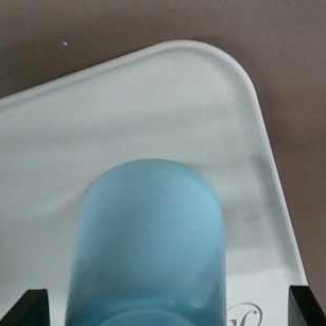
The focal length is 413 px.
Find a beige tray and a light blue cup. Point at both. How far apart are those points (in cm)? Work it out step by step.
Beige tray: pixel (12, 157), depth: about 19.5 cm
Light blue cup: pixel (146, 268), depth: about 13.6 cm
Offset across the image: about 7.8 cm
Depth offset = 19.5 - 13.6 = 5.9 cm
Straight-line distance = sqrt(offset across the image^2 + depth offset^2) = sqrt(7.8^2 + 5.9^2) = 9.8 cm
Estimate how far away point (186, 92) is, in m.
0.19
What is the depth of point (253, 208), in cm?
21.6
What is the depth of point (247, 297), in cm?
23.7
